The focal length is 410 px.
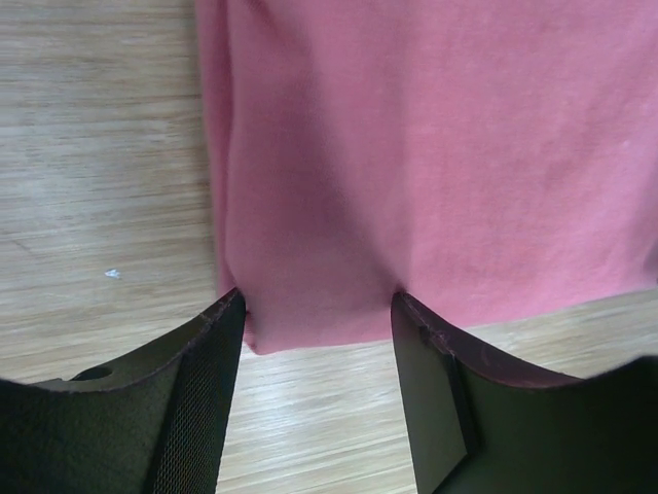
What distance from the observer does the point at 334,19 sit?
104mm

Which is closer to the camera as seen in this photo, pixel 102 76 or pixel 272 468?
pixel 102 76

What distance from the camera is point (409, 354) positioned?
0.12m

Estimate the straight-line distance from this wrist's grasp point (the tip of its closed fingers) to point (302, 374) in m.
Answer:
0.06

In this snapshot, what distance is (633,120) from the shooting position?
5.51 inches

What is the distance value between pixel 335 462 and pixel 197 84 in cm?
21.3

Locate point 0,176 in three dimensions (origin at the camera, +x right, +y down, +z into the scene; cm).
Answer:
(-9.7, -2.1, 11.7)

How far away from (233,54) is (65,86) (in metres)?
0.05

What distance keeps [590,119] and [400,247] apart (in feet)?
0.26

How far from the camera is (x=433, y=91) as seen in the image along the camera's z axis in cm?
12.0

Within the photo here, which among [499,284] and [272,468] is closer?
[499,284]

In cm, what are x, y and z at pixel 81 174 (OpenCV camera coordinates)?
(-7.6, -2.3, 12.3)

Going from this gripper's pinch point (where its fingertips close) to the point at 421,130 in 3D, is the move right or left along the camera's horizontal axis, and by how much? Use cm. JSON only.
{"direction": "right", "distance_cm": 3.2}

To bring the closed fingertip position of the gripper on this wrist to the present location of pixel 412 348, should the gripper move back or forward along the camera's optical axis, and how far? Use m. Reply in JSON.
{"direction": "back", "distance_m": 0.035}

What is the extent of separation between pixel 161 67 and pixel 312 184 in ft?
0.18

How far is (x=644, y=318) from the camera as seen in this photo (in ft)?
0.80

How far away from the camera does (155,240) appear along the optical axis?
139 millimetres

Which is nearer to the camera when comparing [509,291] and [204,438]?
[204,438]

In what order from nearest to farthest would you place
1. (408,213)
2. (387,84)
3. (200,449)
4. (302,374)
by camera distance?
(200,449), (387,84), (408,213), (302,374)

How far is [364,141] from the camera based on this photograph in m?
0.12

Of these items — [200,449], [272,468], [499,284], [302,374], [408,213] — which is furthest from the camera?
[272,468]

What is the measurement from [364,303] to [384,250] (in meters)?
0.02

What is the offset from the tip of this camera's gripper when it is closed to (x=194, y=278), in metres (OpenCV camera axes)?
(-0.047, -0.007, 0.001)

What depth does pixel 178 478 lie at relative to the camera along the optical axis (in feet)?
0.26

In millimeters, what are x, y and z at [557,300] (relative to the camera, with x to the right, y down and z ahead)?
(97, 22, 171)

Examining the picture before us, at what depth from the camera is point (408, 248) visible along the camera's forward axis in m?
0.14

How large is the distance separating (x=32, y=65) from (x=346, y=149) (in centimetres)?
8.8
